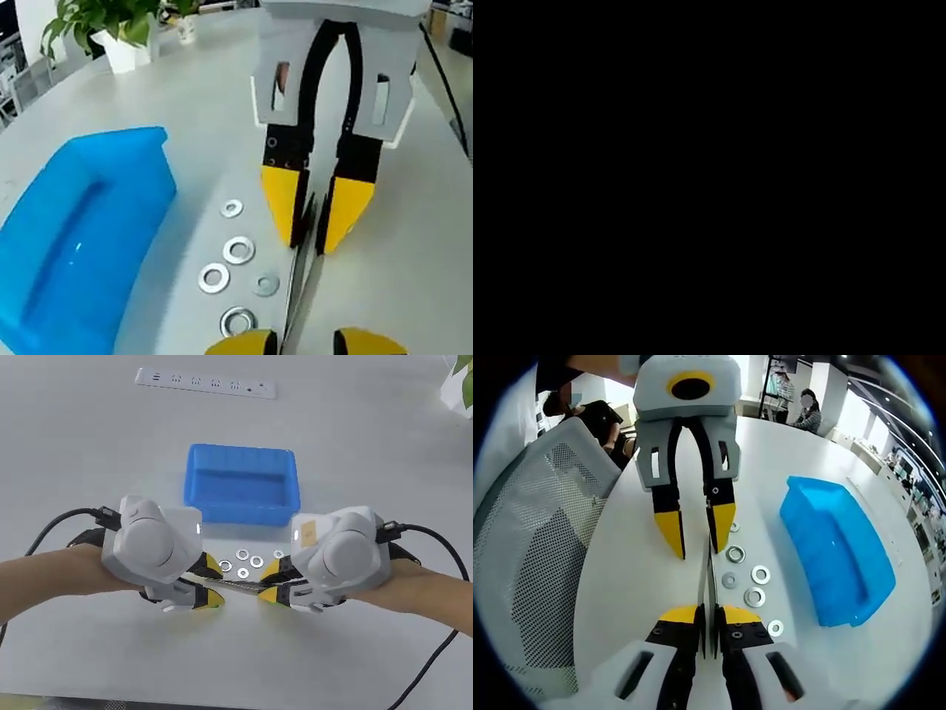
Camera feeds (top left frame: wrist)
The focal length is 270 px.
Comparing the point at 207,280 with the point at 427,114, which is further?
the point at 427,114

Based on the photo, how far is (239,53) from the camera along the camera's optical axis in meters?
0.499

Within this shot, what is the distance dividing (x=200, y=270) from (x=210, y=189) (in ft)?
0.228

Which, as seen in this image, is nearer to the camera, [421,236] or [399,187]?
[421,236]

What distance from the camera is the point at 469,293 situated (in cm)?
9.8

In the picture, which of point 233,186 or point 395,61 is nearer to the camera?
point 395,61

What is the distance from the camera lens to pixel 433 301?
0.339 ft

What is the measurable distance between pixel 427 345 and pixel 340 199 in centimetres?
9.0

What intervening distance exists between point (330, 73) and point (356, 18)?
0.283 meters

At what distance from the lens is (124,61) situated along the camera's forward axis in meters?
0.581

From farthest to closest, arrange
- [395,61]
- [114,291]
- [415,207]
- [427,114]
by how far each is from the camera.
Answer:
[427,114] → [415,207] → [114,291] → [395,61]

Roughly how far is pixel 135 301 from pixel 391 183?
0.634ft

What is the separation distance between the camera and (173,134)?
0.284 meters

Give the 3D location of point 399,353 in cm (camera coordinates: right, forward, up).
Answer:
(5.5, 6.7, -6.2)

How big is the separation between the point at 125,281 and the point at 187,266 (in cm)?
4.1

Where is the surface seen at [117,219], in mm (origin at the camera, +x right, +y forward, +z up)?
(-69, 142, -21)

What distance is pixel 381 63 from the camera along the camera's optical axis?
0.107 metres

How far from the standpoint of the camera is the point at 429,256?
0.406 ft

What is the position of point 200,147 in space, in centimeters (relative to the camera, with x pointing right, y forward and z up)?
(-3.5, 25.3, 2.9)

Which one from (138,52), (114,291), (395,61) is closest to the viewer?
(395,61)

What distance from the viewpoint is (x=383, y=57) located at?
0.106 meters

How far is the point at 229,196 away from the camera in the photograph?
19.5 cm

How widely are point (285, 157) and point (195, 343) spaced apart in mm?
107
